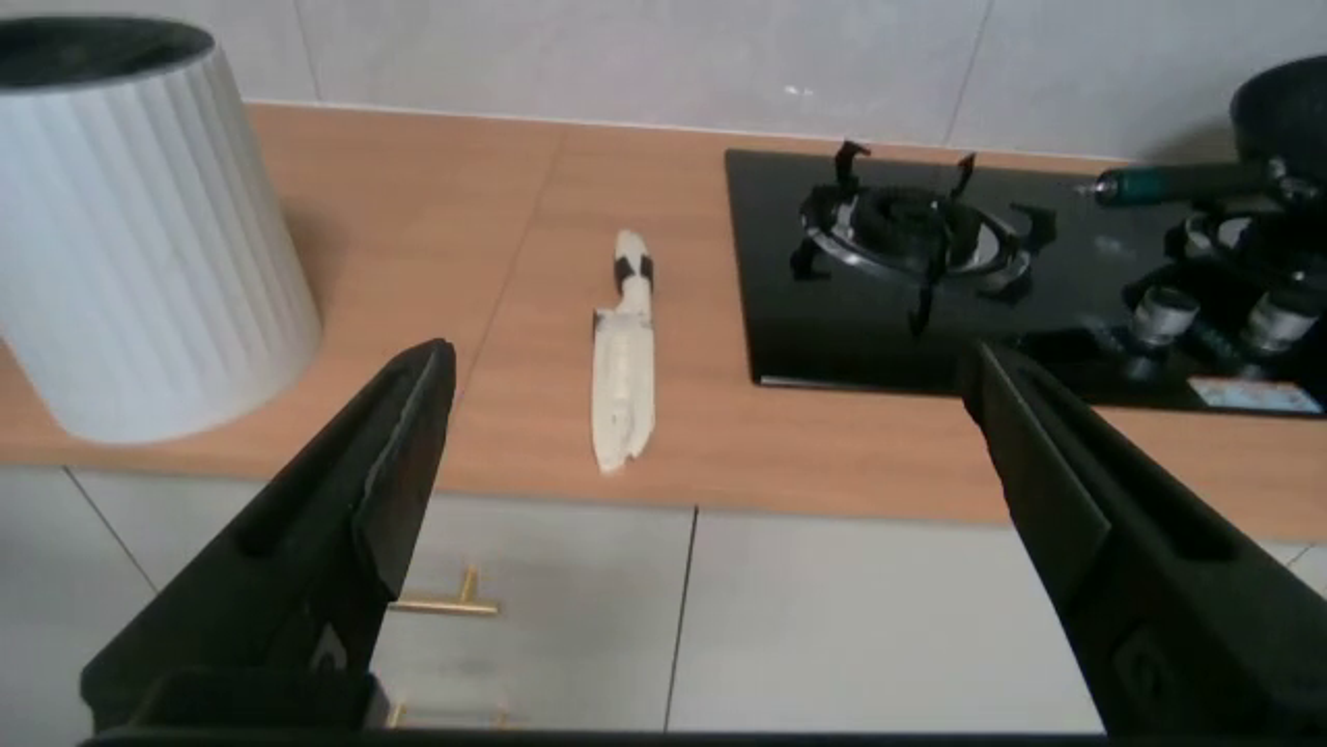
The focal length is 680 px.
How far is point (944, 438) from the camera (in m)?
0.449
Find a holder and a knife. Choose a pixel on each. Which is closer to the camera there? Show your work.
Holder: at (144, 237), depth ≈ 33.4 cm
Knife: at (629, 347), depth ≈ 47.9 cm
Comparison: 33.4 < 47.9
Answer: holder
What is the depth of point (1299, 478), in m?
0.444
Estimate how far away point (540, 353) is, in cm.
48.6
